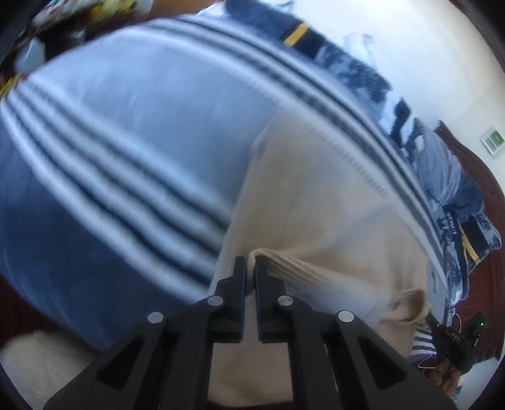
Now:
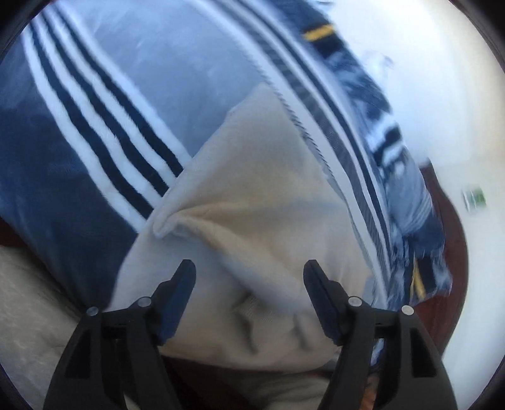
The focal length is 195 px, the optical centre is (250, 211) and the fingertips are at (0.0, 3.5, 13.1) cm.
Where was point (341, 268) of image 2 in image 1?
[404, 266]
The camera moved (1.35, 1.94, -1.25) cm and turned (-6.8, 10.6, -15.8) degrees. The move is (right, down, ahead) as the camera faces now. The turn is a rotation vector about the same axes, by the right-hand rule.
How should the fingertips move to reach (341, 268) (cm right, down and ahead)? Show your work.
Match in image 1: (404, 266)
Lens distortion: too large to triangulate
Estimated depth ≈ 31.2 cm
Right of the camera ≈ 16.4 cm
Down from the camera ≈ 10.3 cm
Offset = (right, down, depth) - fingertips = (16.4, 10.3, 31.2) - (0.0, 3.5, 13.1) = (16.4, 6.8, 18.1) cm
Between the fingers? no
